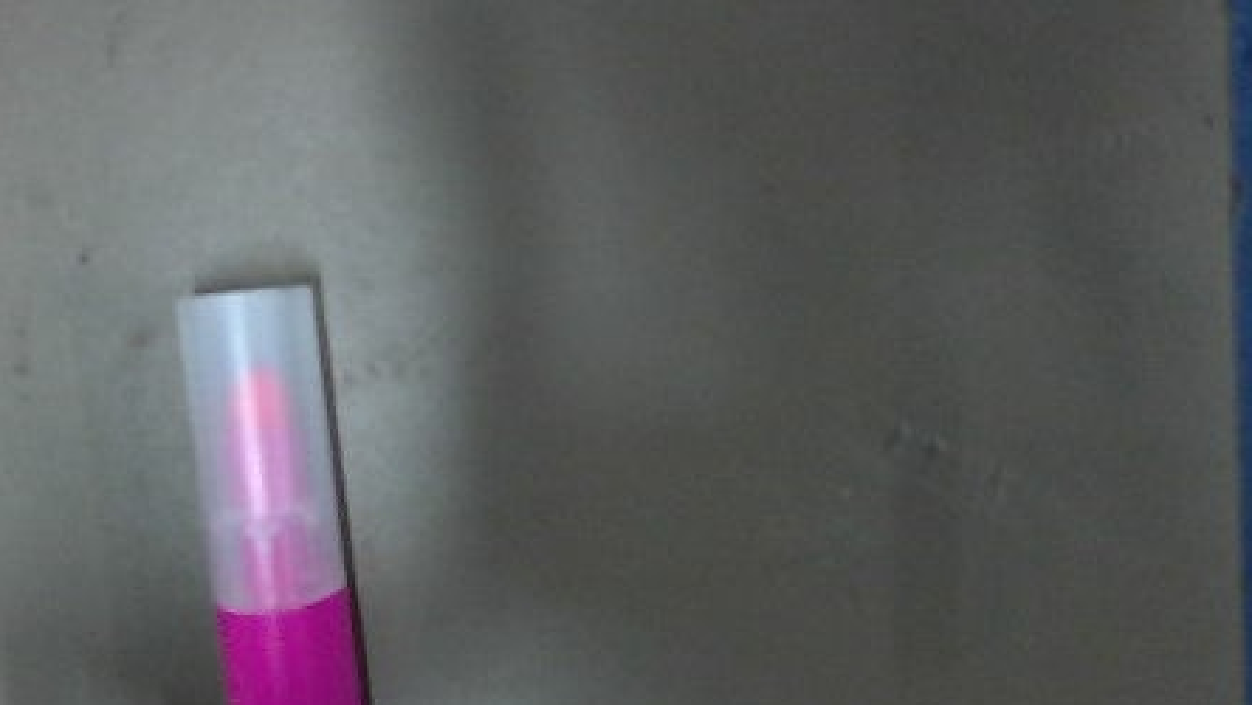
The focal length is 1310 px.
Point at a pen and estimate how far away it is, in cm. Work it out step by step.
Position in the image: (252, 353)
Opposite edges: (227, 687), (359, 670)
Apparent size = √((359 - 227)² + (687 - 670)²) = 133 px
Physical size ≈ 1.5 cm
Depth = focal length · physical size / apparent size = 1310 · 1.5 / 133 = 14.8 cm
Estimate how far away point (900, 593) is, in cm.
15.7
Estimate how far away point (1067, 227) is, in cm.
15.2
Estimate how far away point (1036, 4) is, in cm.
15.0
